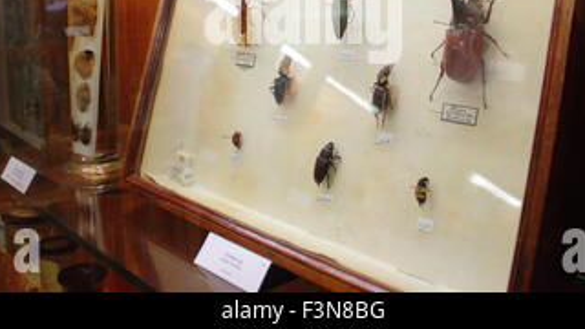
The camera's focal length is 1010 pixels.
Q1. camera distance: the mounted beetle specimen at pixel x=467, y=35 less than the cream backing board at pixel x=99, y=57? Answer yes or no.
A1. Yes.

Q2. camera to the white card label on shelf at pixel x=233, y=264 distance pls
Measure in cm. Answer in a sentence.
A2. The white card label on shelf at pixel x=233, y=264 sits about 87.6 cm away.

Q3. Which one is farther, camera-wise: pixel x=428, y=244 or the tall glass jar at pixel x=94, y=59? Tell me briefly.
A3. The tall glass jar at pixel x=94, y=59, I'd say.

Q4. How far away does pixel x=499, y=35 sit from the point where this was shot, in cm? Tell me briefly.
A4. Roughly 80.1 cm from the viewpoint.

